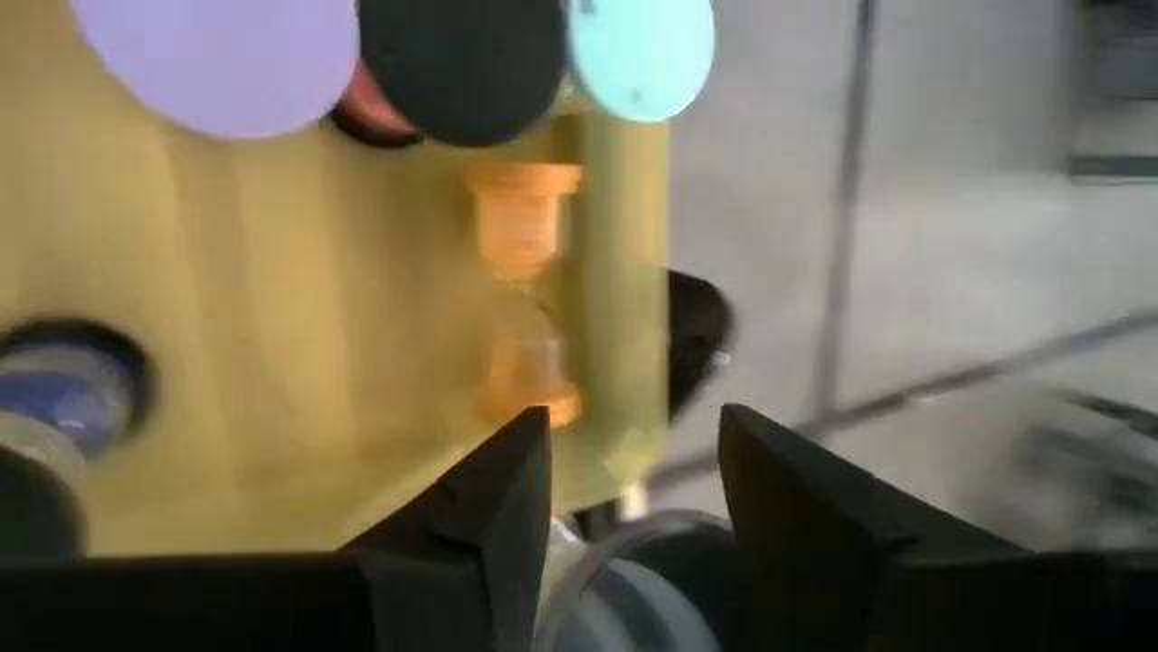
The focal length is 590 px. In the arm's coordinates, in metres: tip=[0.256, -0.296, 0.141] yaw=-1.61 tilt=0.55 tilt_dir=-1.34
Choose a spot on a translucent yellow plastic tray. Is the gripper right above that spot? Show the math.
Translucent yellow plastic tray: at (274, 326)
Going straight down, the gripper lands at: (428, 301)
Error right in the picture: about -0.056 m
Error up in the picture: about -0.004 m
Picture right, in the arm's axes = (cos(yaw), sin(yaw)) = (cos(-1.61), sin(-1.61)) = (-0.039, -0.999)
Picture up, in the arm's axes = (-sin(yaw), cos(yaw)) = (0.999, -0.039)
Move = error right * picture right + error up * picture up = -0.056 * (-0.039, -0.999) + (-0.004) * (0.999, -0.039) = (-0.002, 0.056) m
Target = tip + move = (0.256, -0.296) + (-0.002, 0.056) = (0.254, -0.240) m
Distance to move = sqrt((-0.002)^2 + 0.056^2) = 0.056 m
Lined up (within 0.02 m)? 0.056 >= 0.02, so no
